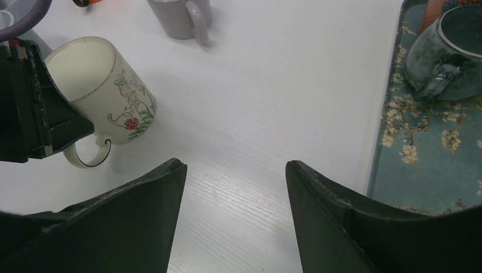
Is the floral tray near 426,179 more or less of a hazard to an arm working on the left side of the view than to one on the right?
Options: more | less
less
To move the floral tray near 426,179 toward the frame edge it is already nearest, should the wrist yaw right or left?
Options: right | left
left
